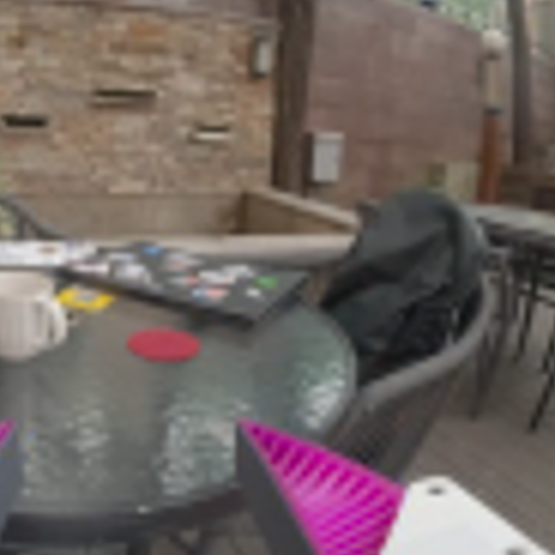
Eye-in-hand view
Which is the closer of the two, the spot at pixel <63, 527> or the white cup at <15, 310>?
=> the spot at pixel <63, 527>
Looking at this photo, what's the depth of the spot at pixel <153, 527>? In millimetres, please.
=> about 354 millimetres
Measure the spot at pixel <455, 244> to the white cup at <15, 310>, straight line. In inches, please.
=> about 26.9 inches
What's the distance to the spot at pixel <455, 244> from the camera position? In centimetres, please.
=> about 85.9 centimetres
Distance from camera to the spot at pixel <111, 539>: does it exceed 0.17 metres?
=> yes
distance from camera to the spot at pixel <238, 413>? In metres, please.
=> about 0.503 metres
